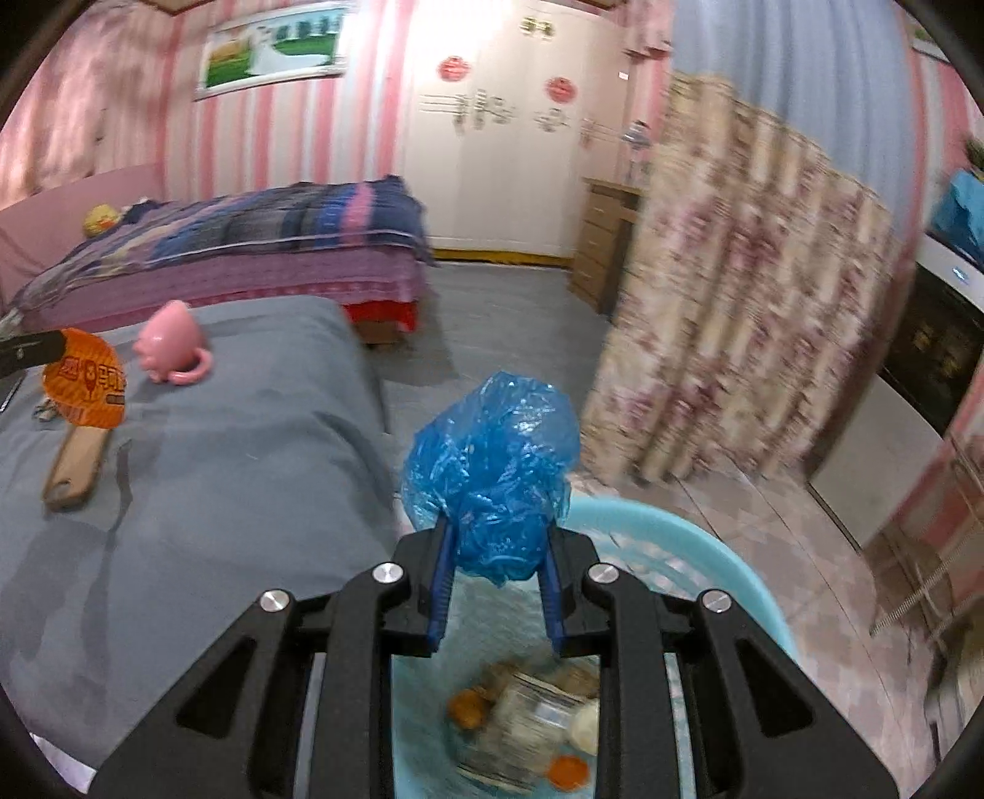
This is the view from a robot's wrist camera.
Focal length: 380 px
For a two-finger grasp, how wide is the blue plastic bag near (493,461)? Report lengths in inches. 2.2 in
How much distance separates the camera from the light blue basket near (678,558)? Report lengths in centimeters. 23.7 cm
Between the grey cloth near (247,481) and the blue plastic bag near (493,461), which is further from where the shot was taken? The grey cloth
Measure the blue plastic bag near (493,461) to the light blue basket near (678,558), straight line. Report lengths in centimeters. 20.9 cm
